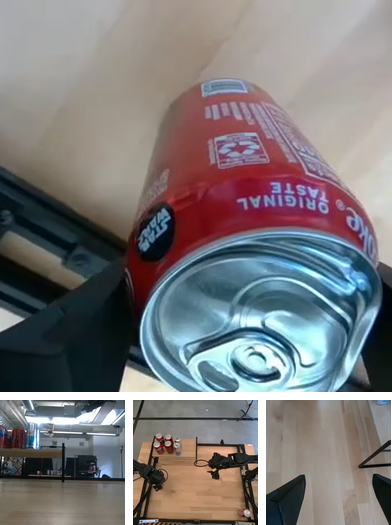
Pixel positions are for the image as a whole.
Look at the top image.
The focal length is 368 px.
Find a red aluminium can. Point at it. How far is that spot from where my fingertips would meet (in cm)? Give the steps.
Where the fingertips would meet: pixel (229, 272), depth ≈ 11.0 cm
Red aluminium can: pixel (255, 284), depth ≈ 7.4 cm
Ahead = object depth − fingertip depth = 7.4 − 11.0 = -3.6 cm
Right of the fingertips ≈ 0.2 cm
Down from the fingertips ≈ -0.4 cm
Total distance = √(ahead² + right² + down²) = √((-3.6)² + 0.2² + (-0.4)²) = 3.6 cm
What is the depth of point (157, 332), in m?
0.078
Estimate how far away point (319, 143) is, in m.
0.208
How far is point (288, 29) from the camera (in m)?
0.178
